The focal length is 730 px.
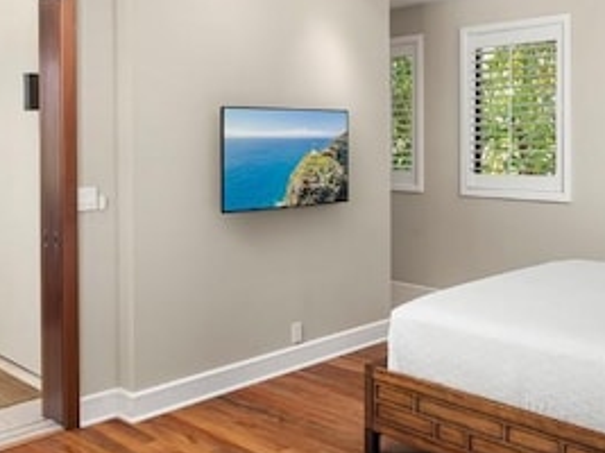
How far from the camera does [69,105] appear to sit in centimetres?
371

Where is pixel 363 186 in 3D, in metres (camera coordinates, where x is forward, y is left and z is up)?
(5.14, -0.43, 0.28)

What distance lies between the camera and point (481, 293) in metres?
3.52

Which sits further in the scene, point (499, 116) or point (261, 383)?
point (499, 116)

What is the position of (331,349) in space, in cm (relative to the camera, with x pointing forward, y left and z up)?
(501, -20, -83)

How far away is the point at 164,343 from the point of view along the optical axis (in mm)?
4075

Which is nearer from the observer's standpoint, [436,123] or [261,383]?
[261,383]

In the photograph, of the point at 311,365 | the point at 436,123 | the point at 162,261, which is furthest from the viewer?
the point at 436,123

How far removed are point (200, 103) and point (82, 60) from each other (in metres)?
0.68

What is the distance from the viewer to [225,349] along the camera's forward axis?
4.38 metres

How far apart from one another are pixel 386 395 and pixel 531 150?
2.86 meters

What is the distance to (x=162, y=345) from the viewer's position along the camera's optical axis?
4064 mm

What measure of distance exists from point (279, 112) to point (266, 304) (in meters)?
1.19

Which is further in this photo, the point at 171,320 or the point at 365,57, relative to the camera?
the point at 365,57

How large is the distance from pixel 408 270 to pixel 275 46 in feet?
8.76

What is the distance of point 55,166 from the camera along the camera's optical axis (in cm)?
376

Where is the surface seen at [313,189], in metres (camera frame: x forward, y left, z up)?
(4.63, -0.07, 0.24)

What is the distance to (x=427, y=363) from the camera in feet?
10.6

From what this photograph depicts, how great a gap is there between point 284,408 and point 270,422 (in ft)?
0.68

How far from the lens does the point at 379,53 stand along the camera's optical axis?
203 inches

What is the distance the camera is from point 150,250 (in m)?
3.96

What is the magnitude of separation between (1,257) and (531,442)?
360cm

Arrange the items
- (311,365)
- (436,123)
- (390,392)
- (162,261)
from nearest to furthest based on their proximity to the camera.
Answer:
(390,392) → (162,261) → (311,365) → (436,123)
